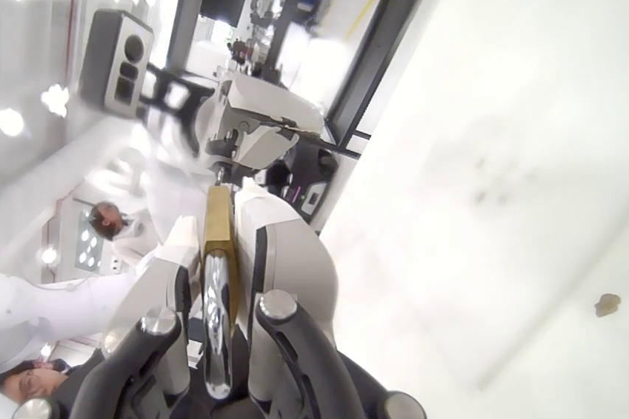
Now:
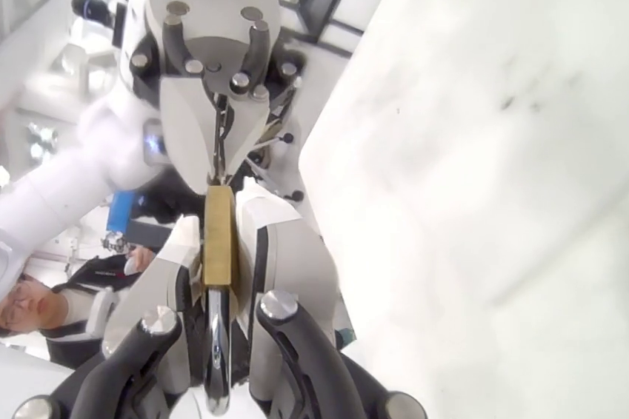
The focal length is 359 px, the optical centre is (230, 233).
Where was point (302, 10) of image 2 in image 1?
[330, 124]
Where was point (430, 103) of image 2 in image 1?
[419, 198]
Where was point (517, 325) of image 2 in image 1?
[499, 409]
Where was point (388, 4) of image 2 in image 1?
[387, 117]
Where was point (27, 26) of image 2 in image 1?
[93, 129]
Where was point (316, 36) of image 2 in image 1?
[342, 145]
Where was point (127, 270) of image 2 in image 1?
hidden
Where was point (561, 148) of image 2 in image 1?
[525, 234]
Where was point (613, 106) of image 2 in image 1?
[565, 194]
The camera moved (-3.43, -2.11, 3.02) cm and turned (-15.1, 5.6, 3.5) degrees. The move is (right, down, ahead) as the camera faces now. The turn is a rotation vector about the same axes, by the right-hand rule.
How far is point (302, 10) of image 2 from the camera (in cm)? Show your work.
Same point in image 1: (330, 124)
Lens distortion: small
With the camera's turn undone = (330, 124) rotated by (15.1, -5.6, -3.5) degrees = (293, 7)
Parallax in x = 293 − 302 = -9 px, too small to triangulate
Depth by eye ≈ 126.6 cm
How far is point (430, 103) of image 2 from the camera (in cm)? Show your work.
Same point in image 1: (419, 198)
Lens distortion: small
With the camera's turn undone = (419, 198) rotated by (15.1, -5.6, -3.5) degrees = (381, 91)
Parallax in x = 381 − 430 = -49 px
Pixels from centre = 381 − 230 = 151 px
Depth = (focal length × move right − pixels from centre × move ahead) ÷ parallax = (359 × (-3.43) − 151 × 3.02) ÷ (-49) = (-1231.37 − 456.02) ÷ (-49) = -1687.39 ÷ (-49) = 34.4 cm
